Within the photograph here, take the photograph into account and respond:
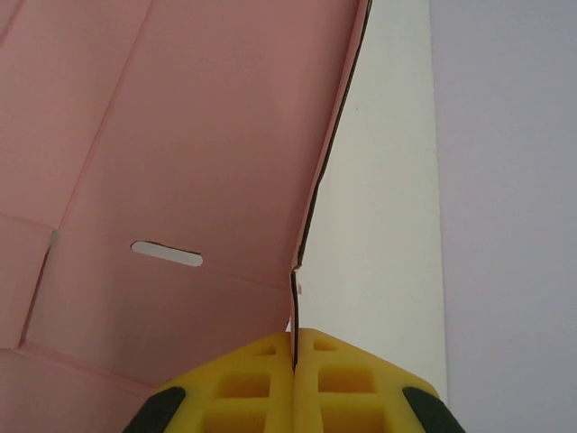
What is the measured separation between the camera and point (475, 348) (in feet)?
1.590

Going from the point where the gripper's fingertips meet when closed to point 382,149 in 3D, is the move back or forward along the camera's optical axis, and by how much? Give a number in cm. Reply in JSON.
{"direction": "forward", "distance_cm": 26.9}

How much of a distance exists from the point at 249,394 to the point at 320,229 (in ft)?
0.693

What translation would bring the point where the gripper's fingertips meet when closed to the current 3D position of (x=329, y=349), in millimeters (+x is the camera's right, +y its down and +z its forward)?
(8, -5, -14)

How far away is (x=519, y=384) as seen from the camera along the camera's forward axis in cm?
45.7

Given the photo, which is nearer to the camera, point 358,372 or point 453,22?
point 358,372

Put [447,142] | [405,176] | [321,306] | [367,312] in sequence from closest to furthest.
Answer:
[321,306] < [367,312] < [405,176] < [447,142]

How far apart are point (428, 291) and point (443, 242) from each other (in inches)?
3.11

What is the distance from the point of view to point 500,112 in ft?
1.412

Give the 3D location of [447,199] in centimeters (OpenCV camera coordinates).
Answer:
(21.8, -2.2, 48.8)

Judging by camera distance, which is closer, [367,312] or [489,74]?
[367,312]

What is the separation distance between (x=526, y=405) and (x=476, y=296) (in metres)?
0.149

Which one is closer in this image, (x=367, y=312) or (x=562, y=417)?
(x=367, y=312)

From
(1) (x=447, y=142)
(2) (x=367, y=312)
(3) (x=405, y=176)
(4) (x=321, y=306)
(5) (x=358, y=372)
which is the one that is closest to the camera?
(5) (x=358, y=372)

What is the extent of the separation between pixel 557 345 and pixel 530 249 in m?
0.120

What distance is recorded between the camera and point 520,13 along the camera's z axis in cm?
40.2

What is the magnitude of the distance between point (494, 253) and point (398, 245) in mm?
162

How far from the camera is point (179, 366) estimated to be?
0.418 feet

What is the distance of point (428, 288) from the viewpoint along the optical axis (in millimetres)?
465

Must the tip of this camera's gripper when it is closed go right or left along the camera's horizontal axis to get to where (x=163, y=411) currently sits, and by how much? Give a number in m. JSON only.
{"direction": "left", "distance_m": 0.022}

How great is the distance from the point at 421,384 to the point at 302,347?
0.026 meters

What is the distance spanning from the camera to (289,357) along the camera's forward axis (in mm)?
76

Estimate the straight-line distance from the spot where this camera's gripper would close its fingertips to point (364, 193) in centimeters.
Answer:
25.6

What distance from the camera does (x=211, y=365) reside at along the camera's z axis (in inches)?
2.86

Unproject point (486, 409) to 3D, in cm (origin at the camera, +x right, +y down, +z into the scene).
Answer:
(27.2, 26.9, 48.4)

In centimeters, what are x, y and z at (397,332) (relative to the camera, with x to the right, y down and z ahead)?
(11.9, 13.0, 39.2)

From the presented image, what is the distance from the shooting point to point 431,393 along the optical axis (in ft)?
0.202
